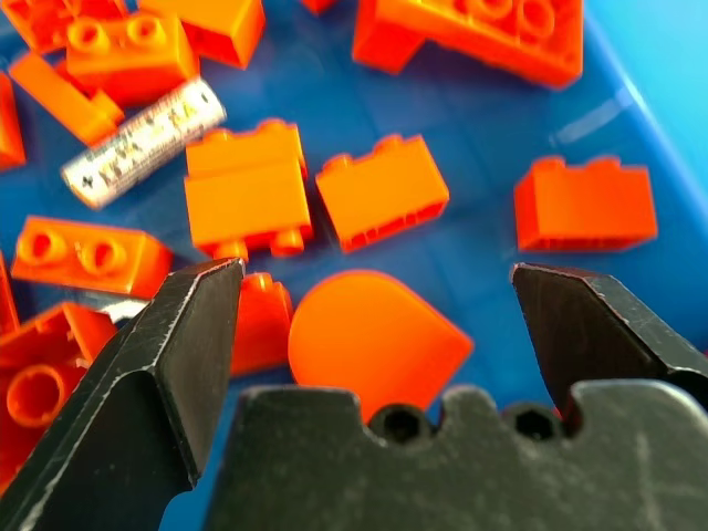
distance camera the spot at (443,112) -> It's 13.5 cm away.
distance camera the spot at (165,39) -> It's 11.8 cm away.
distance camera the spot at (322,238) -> It's 12.5 cm away.
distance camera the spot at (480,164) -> It's 13.1 cm away.
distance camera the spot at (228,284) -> It's 9.4 cm away.
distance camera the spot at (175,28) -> It's 11.9 cm away.
